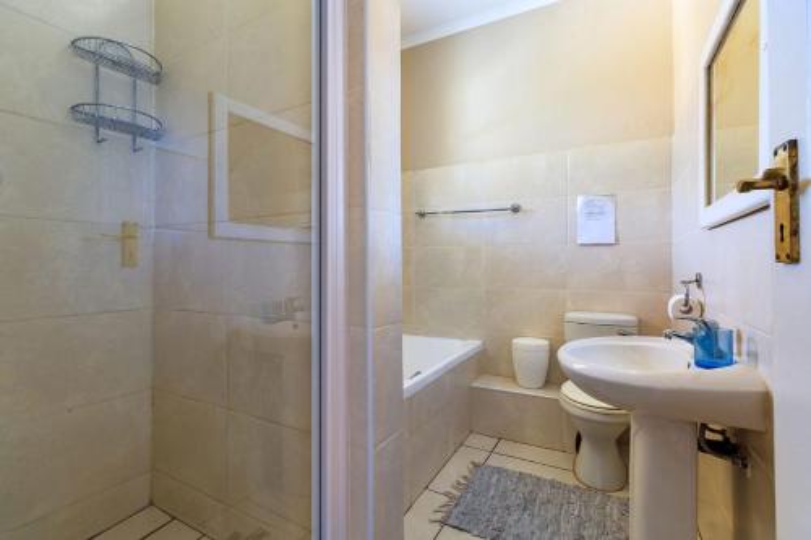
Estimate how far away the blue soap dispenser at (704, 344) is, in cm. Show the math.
Edges: (664, 336), (734, 336)
Actual size ≈ 19.1 cm
Apparent size = 734 - 664 = 70 px
Focal length ≈ 350 px
Depth = focal length · actual size / apparent size = 350 · 19.1 / 70 = 95.5 cm
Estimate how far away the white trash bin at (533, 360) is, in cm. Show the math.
Edges: (530, 336), (530, 389)
Actual size ≈ 31.9 cm
Apparent size = 389 - 336 = 53 px
Depth = focal length · actual size / apparent size = 350 · 31.9 / 53 = 210.7 cm
